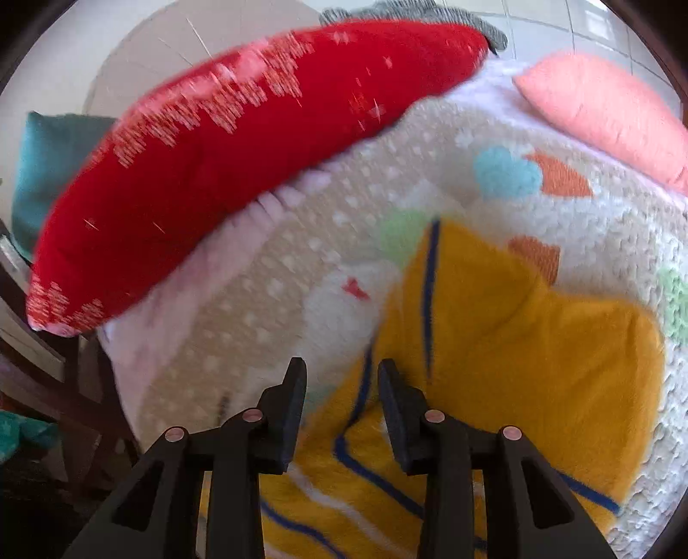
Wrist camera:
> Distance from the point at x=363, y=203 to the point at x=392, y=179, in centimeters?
around 5.0 cm
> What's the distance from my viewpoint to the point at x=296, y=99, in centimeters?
around 24.8 cm
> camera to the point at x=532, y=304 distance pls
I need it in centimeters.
around 14.9 cm
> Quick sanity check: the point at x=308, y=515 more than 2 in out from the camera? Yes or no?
yes
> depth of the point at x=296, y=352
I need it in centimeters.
around 20.3 cm
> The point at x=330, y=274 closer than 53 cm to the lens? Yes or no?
yes
